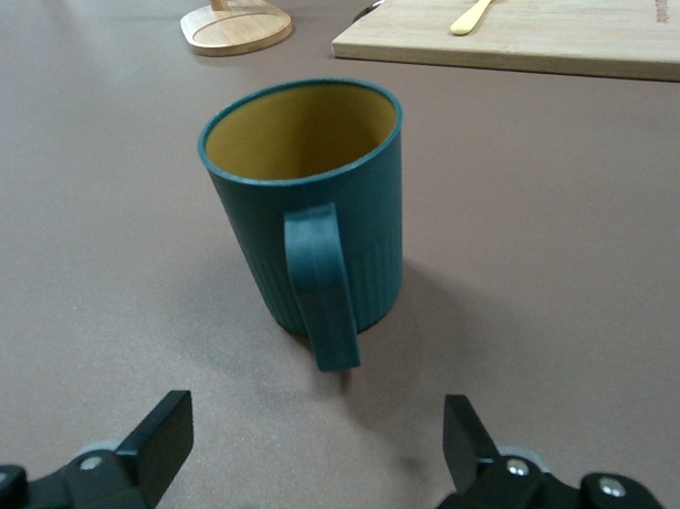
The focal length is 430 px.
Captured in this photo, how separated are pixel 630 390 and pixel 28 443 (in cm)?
26.1

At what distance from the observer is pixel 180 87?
463mm

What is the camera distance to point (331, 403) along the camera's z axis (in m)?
0.187

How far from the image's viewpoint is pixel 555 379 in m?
0.181

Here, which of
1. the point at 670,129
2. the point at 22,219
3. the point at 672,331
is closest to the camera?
the point at 672,331

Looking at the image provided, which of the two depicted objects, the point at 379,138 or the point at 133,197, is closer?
the point at 379,138

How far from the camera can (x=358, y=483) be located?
162 millimetres

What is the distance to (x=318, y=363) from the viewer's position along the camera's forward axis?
0.559 feet

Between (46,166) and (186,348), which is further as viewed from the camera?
(46,166)

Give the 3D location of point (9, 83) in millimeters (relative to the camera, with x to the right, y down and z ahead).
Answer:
(-417, -216, 543)

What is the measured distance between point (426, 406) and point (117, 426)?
5.38 inches

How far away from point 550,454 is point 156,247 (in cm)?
24.3

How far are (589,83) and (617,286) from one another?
23.5cm

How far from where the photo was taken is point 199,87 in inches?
17.97

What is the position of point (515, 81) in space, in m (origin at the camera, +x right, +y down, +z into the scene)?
(0.158, -0.156, 0.380)

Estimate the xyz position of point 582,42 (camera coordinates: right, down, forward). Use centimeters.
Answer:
(22.0, -19.3, 38.3)

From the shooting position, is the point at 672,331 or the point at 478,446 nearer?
the point at 478,446

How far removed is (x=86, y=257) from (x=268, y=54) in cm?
33.6

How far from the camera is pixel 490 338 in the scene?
0.655ft

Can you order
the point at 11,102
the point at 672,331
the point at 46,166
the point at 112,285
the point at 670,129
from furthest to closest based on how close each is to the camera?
the point at 11,102 → the point at 46,166 → the point at 670,129 → the point at 112,285 → the point at 672,331

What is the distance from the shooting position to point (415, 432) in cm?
17.3

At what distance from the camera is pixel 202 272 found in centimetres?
25.5

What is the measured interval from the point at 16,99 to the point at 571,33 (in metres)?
0.604
